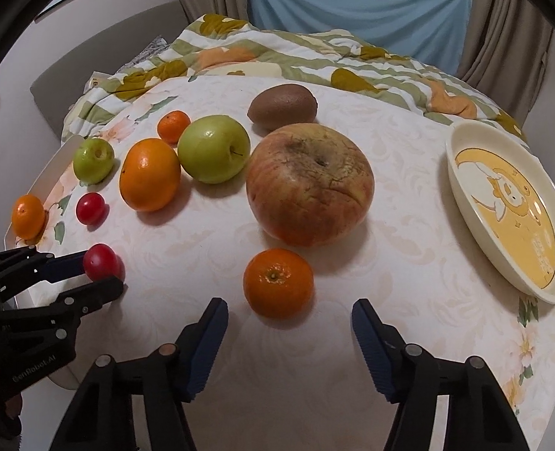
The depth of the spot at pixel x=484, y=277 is 11.9 cm.
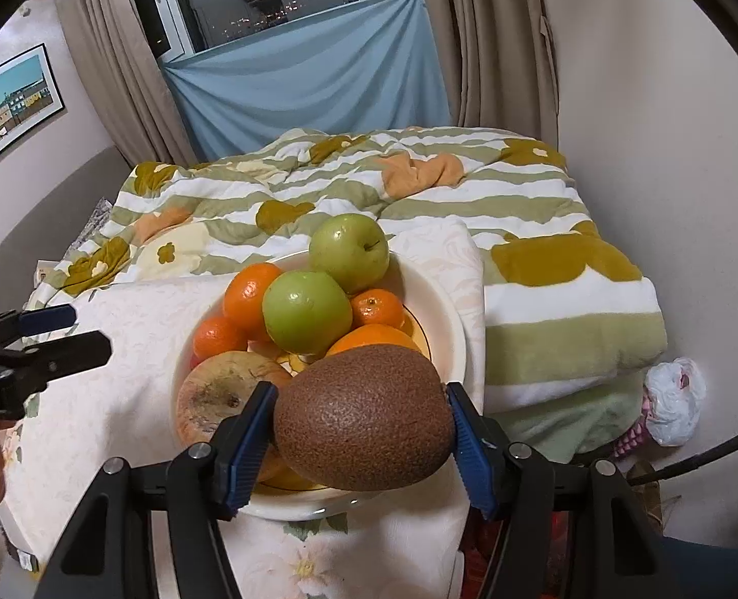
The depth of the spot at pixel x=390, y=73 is 109.8 cm.
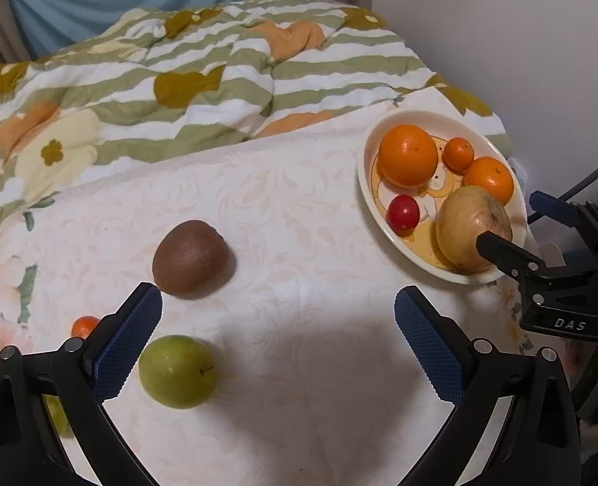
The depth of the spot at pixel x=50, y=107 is 46.5 cm.
